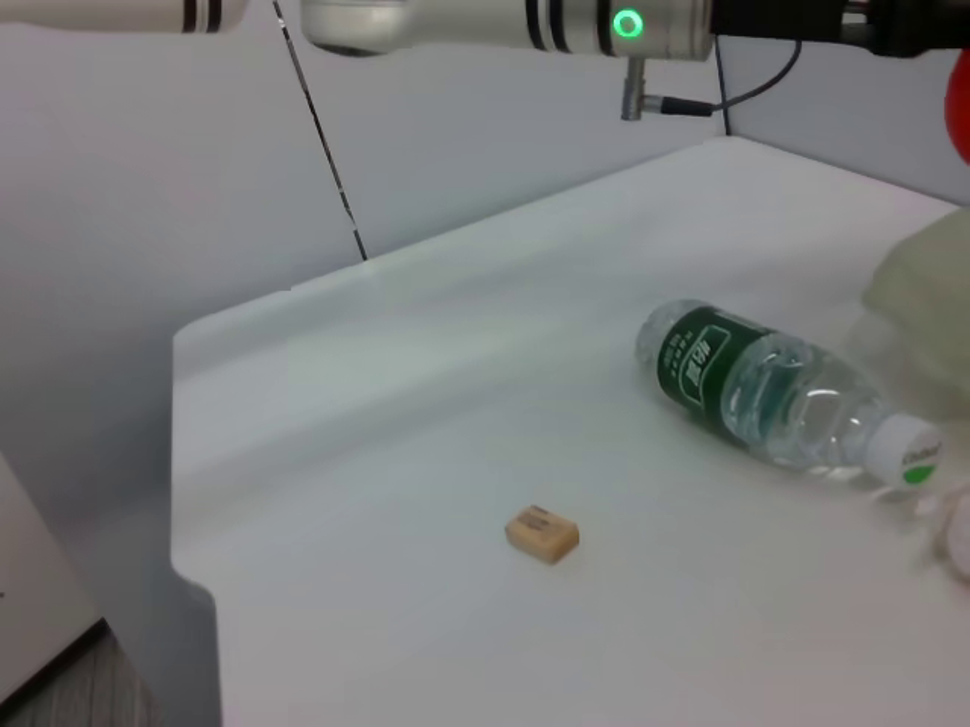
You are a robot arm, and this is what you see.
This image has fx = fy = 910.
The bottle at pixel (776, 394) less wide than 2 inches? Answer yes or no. no
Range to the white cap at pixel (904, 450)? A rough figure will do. 16 inches
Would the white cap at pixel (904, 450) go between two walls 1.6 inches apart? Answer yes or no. yes
